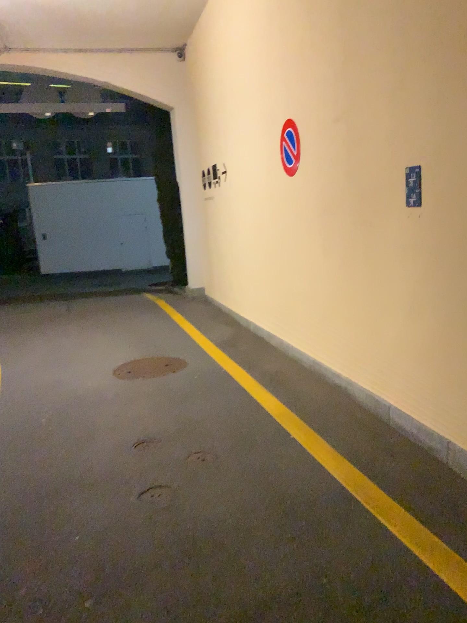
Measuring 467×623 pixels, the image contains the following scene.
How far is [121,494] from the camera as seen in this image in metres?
2.88

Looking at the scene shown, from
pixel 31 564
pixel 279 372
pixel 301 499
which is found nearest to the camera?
pixel 31 564

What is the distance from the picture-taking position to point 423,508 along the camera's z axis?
8.22 feet

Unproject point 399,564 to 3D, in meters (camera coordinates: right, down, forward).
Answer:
(0.69, 1.08, 2.14)

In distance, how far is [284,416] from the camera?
3.74 m

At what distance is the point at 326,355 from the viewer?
455 cm

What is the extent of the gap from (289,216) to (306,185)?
540 mm

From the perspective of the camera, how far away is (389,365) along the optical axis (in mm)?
3521

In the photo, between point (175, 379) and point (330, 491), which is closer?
point (330, 491)

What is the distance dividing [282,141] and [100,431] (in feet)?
10.0

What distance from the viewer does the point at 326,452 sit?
3.14 metres

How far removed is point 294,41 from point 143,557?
4.03 m

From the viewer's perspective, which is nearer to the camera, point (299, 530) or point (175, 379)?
point (299, 530)

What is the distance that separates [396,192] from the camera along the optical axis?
3.17 meters

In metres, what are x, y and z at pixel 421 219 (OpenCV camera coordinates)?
(1.08, -0.49, 2.96)

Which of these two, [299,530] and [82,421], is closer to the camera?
[299,530]

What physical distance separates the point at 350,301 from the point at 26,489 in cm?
256

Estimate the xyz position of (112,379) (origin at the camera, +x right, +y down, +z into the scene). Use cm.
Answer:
(-115, 71, 491)

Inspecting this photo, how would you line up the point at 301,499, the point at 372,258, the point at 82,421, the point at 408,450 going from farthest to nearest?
1. the point at 82,421
2. the point at 372,258
3. the point at 408,450
4. the point at 301,499

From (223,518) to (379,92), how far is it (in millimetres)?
2613

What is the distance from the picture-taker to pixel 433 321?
298 cm

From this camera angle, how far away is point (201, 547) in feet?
7.73

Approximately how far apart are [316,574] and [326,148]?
302cm
